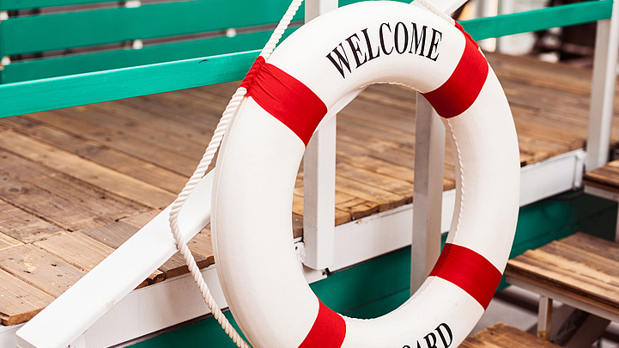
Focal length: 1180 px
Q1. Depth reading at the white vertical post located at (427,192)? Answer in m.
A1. about 2.63 metres

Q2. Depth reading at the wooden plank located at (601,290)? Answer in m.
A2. about 2.71 metres

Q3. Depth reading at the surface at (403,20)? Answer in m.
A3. about 2.31 metres

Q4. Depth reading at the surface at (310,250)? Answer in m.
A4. about 2.55 metres

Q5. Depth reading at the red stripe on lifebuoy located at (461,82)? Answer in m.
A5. about 2.44 metres

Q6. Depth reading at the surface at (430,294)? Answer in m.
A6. about 2.48 metres

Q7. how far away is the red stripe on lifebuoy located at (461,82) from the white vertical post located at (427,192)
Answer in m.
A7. about 0.30 metres

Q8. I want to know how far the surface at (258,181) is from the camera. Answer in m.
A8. about 2.17 metres

